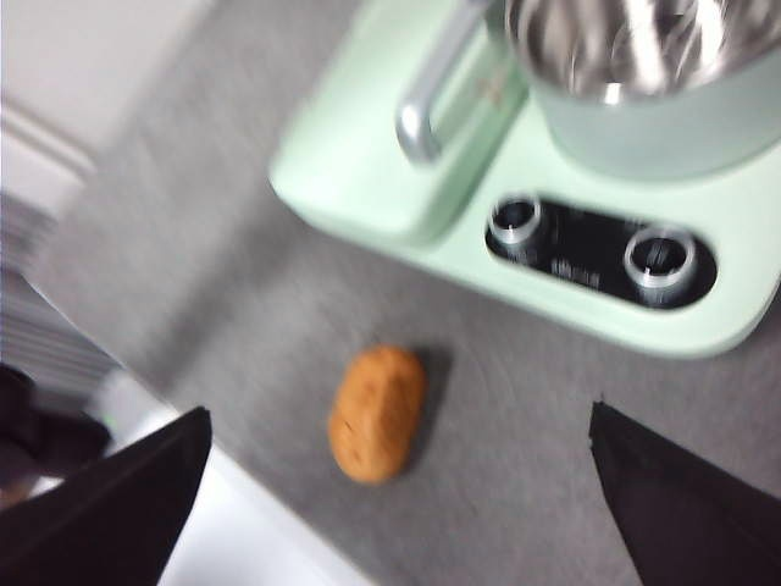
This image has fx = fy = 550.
Input: How far left or right should I steer the arm to line up with the potato? Reply in plain English.
Output: About 1.4 cm to the left.
Input: The potato: how far in front of the fingers, along the direction the hand points? Reply in plain English.
Output: About 20.0 cm along the axis.
